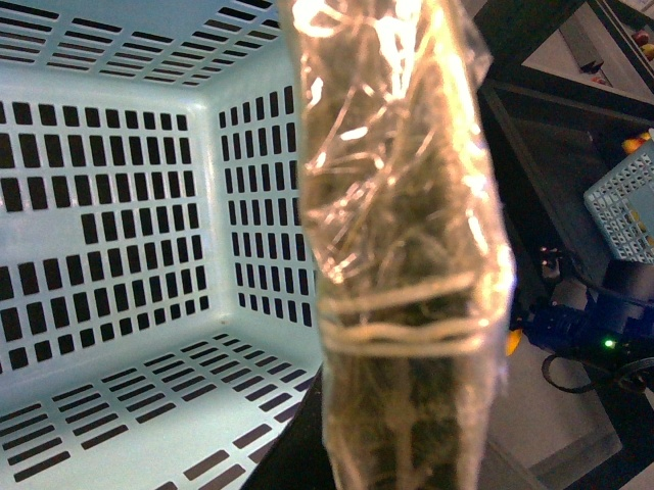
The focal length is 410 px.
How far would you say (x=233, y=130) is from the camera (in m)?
0.319

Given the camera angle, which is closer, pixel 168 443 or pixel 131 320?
pixel 168 443

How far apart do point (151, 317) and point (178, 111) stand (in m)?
0.165

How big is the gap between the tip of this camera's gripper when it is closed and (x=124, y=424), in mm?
209

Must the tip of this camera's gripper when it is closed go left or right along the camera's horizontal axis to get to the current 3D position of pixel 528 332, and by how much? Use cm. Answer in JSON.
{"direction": "right", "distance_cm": 25.8}

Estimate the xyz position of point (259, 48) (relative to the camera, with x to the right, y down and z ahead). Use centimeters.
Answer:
(-4.4, -13.2, 26.5)

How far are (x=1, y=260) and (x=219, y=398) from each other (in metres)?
0.163

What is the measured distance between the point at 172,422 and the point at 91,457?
44 millimetres

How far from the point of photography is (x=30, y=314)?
0.269 metres

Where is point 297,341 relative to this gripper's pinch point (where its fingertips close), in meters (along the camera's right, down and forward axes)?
(-0.032, 0.051, 0.210)

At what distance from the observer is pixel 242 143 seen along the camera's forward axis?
31.4cm

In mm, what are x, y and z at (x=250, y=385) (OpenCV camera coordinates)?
(-52, 92, 277)

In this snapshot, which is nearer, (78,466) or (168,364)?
(78,466)

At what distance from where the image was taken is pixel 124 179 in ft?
0.991

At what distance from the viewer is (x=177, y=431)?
236mm

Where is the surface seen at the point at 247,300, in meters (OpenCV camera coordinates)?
(-0.067, 0.043, 0.349)

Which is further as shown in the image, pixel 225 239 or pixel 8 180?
pixel 225 239

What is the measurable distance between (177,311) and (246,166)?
133 mm

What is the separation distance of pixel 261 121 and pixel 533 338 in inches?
17.85

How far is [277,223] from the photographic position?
304 mm

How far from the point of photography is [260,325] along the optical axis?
0.341m

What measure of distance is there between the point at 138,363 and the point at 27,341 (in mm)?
73

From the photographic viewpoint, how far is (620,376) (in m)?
0.435

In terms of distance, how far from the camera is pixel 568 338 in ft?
1.592

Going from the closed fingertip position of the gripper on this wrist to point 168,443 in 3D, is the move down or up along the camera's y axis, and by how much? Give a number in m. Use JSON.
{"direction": "down", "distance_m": 0.090}
